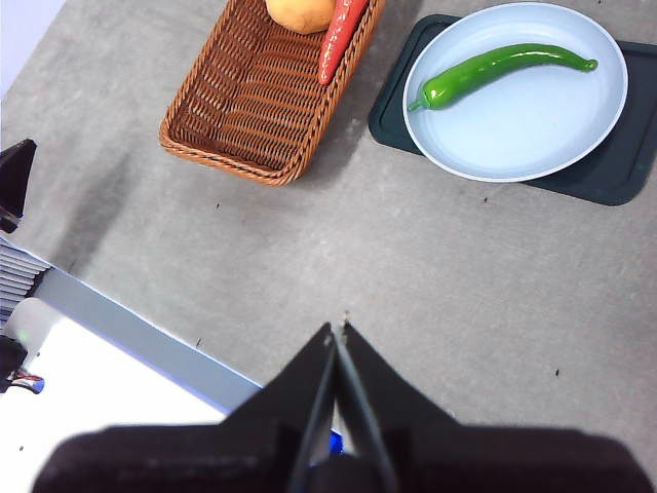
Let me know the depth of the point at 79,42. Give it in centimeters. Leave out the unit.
73.1
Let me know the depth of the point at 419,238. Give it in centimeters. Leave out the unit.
45.3
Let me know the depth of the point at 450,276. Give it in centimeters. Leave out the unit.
43.2
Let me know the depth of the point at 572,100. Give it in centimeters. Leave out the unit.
43.8
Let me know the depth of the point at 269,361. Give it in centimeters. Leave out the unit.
46.3
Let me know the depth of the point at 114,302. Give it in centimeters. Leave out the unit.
54.7
